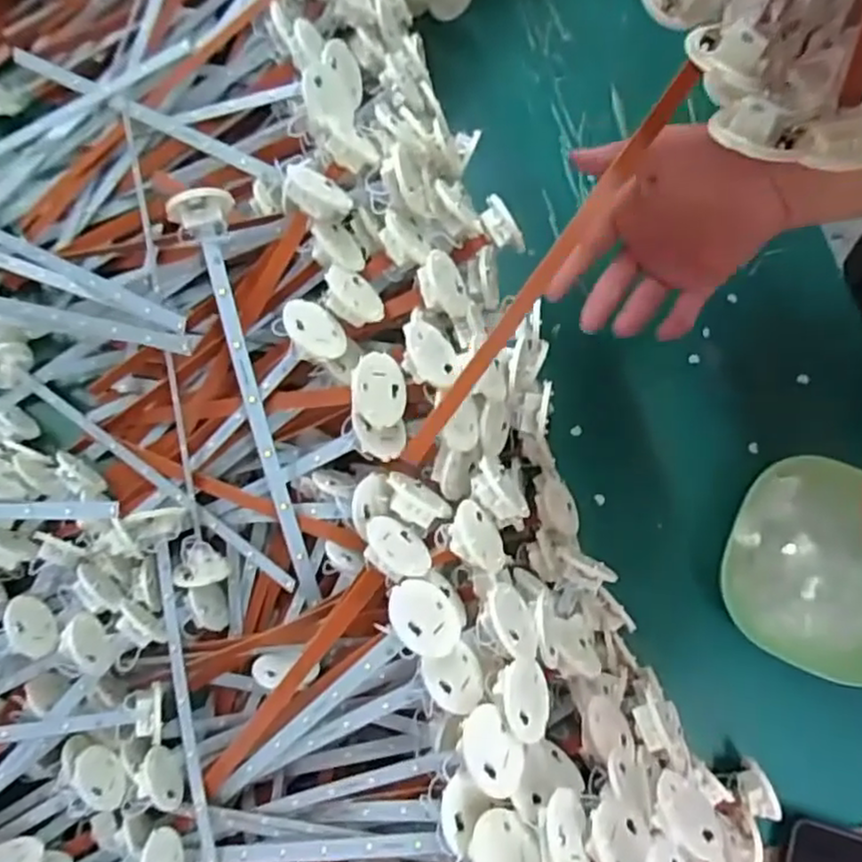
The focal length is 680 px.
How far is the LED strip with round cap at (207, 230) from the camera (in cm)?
41.0
